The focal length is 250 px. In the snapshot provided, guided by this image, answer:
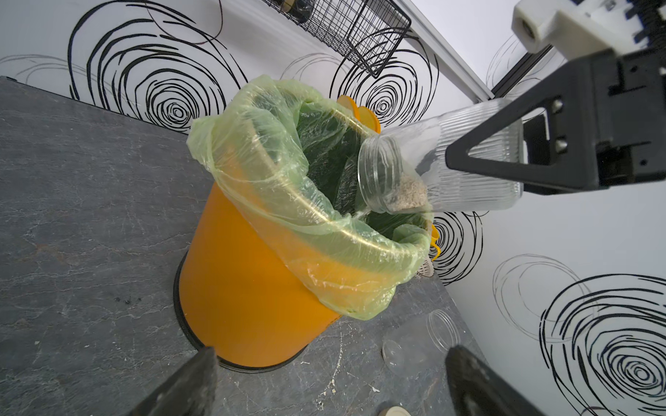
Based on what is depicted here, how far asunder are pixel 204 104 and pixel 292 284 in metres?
0.500

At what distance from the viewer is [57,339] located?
242 mm

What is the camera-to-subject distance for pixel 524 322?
63.3cm

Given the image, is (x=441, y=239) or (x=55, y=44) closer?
(x=55, y=44)

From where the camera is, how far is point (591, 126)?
12.9 cm

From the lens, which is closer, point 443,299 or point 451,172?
point 451,172

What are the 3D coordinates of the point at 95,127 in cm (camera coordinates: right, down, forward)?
(-40.3, -12.7, 41.7)

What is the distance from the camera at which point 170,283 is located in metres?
0.333

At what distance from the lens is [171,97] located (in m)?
0.513

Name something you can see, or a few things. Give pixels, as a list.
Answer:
- ribbed clear jar [412,152]

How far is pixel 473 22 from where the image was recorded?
23.35 inches

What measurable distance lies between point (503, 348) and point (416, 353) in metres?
0.420

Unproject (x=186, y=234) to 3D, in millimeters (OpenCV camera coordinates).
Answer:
(-233, 41, 388)

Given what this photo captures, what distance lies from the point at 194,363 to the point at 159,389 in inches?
0.44

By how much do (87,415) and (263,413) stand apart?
172 mm

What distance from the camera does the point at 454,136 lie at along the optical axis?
0.191 m

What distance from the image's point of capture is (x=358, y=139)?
351 mm

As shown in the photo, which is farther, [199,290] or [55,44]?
[55,44]
